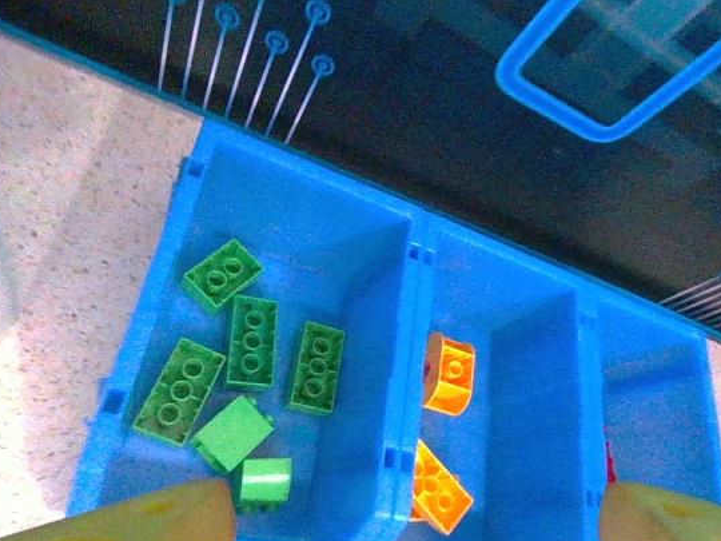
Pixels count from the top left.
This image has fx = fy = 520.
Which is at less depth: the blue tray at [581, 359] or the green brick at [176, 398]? green brick
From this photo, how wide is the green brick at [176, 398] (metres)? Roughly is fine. 0.03
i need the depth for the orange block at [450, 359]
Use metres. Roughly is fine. 0.43
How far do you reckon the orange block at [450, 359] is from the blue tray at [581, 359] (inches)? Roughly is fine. 4
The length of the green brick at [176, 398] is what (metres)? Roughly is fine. 0.06
